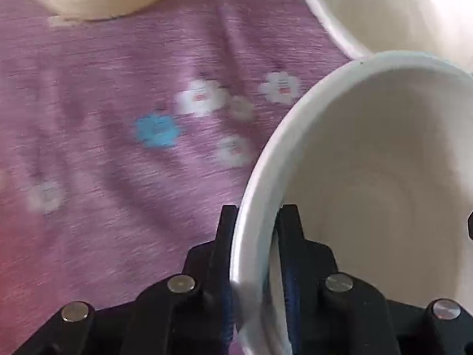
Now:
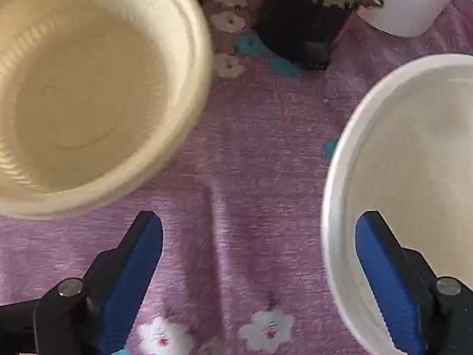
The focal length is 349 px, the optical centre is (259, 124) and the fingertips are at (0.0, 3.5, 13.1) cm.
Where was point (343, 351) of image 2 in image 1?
[341, 101]
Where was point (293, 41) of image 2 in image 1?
out of view
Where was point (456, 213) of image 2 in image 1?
[407, 18]
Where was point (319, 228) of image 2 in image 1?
[301, 20]
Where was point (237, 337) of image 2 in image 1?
[258, 93]
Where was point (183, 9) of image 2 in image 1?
out of view
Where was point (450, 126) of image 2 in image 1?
out of view
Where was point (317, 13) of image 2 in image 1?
out of view
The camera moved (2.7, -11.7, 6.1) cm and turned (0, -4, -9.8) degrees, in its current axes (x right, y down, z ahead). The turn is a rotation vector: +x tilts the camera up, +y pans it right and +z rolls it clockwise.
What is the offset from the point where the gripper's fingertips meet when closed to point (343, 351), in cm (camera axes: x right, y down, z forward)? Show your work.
In image 1: (341, 101)
Lens distortion: too large to triangulate
Depth ≈ 14.6 cm
Right of the camera ≈ 4.2 cm
Down from the camera ≈ 11.6 cm
Offset = (right, down, depth) - fingertips = (4.2, 11.6, 14.6) - (0.0, 3.5, 13.1) = (4.2, 8.1, 1.5) cm
Between the fingers? no
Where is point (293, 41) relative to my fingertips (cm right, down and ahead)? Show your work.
In image 1: out of view, so can't triangulate
Depth ≈ 19.8 cm
Right of the camera = (x - centre x) * depth / focal length = (293 - 259) * 19.8 / 349 = 1.9 cm
Down from the camera = (y - centre y) * depth / focal length = (41 - 124) * 19.8 / 349 = -4.7 cm
Offset = (right, down, depth) - fingertips = (1.9, -4.7, 19.8) - (0.0, 3.5, 13.1) = (1.9, -8.2, 6.7) cm
Between the fingers? no
